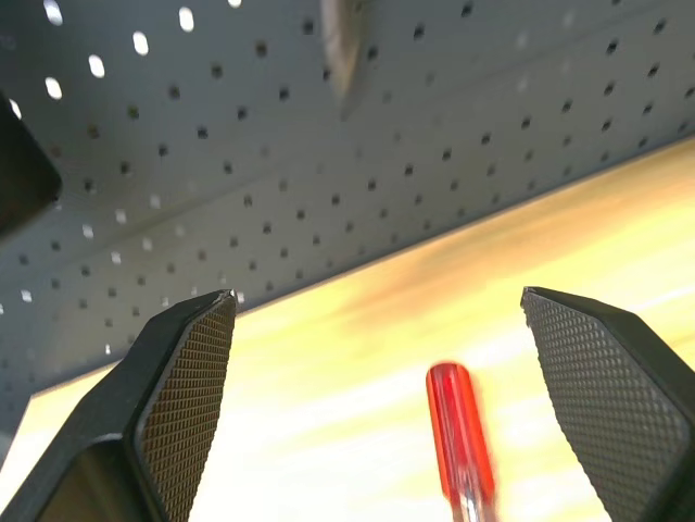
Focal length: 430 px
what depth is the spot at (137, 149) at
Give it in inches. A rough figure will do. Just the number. 9
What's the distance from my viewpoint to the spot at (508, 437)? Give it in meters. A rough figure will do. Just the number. 0.20
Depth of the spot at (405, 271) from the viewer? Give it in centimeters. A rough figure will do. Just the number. 29
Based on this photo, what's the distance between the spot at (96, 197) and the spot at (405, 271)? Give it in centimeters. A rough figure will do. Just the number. 20
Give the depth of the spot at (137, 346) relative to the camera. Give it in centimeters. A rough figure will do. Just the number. 7
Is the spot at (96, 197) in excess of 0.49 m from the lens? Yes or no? No
